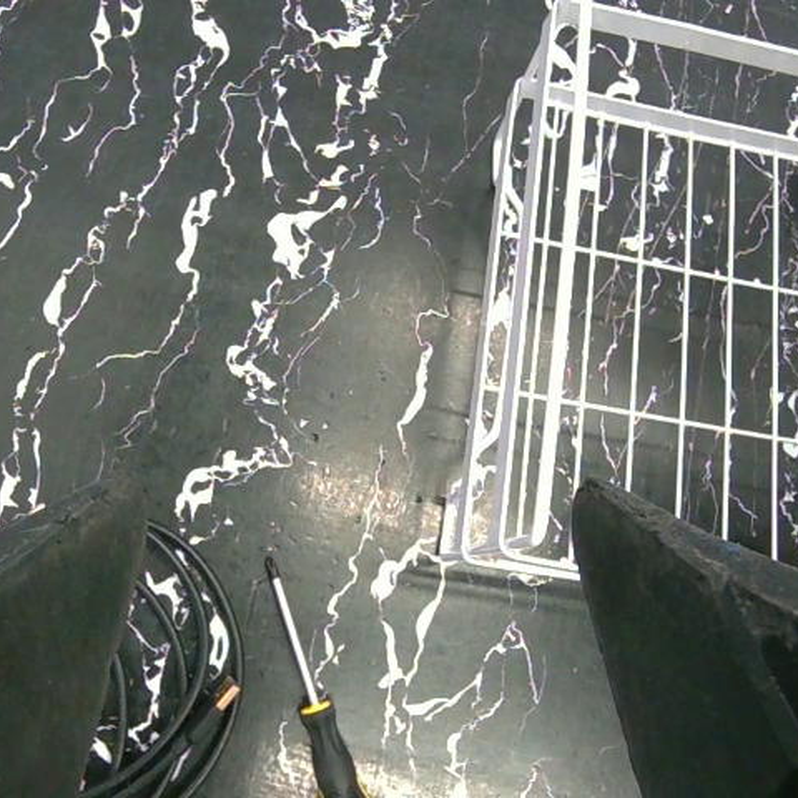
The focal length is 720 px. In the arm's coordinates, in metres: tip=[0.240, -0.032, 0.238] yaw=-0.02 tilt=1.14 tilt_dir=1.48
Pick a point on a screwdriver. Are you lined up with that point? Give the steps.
Screwdriver: at (311, 699)
Going straight down, the gripper lands at: (297, 552)
Offset right in the picture ≈ 0.008 m
Offset up in the picture ≈ -0.069 m
Picture right, in the arm's axes = (cos(yaw), sin(yaw)) = (cos(-0.02), sin(-0.02)) = (1.000, -0.020)
Picture up, in the arm's axes = (-sin(yaw), cos(yaw)) = (0.020, 1.000)
Move = offset right × picture right + offset up × picture up = 0.008 × (1.000, -0.020) + (-0.069) × (0.020, 1.000) = (0.007, -0.069) m
Target = tip + move = (0.240, -0.032) + (0.007, -0.069) = (0.247, -0.101) m
Distance to move = √(0.007² + (-0.069)²) = 0.069 m
Lined up (within 0.02 m)? 0.069 ≥ 0.02, so no
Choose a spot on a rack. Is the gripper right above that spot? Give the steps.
Rack: at (740, 383)
Going straight down, the gripper lands at: (297, 552)
Offset right in the picture ≈ 0.258 m
Offset up in the picture ≈ 0.099 m
Picture right, in the arm's axes = (cos(yaw), sin(yaw)) = (cos(-0.02), sin(-0.02)) = (1.000, -0.020)
Picture up, in the arm's axes = (-sin(yaw), cos(yaw)) = (0.020, 1.000)
Move = offset right × picture right + offset up × picture up = 0.258 × (1.000, -0.020) + 0.099 × (0.020, 1.000) = (0.260, 0.094) m
Target = tip + move = (0.240, -0.032) + (0.260, 0.094) = (0.500, 0.062) m
Distance to move = √(0.260² + 0.094²) = 0.276 m
Lined up (within 0.02 m)? 0.276 ≥ 0.02, so no
